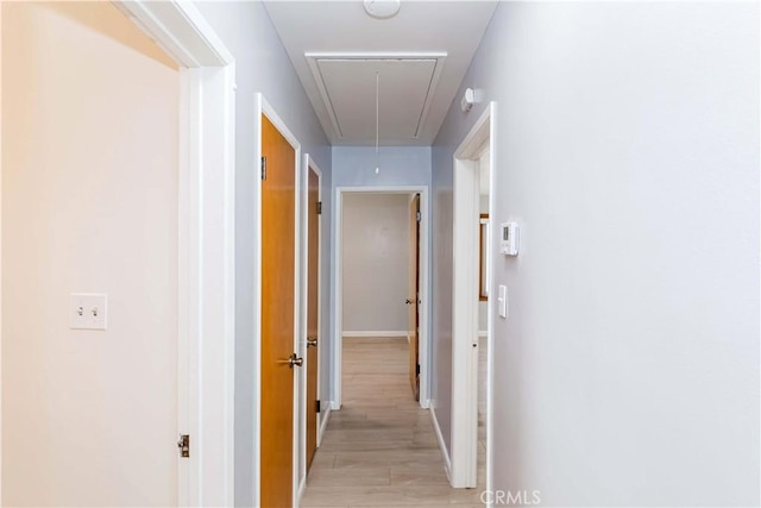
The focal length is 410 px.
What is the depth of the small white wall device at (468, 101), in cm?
202.1
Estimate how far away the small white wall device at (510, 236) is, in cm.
142.8
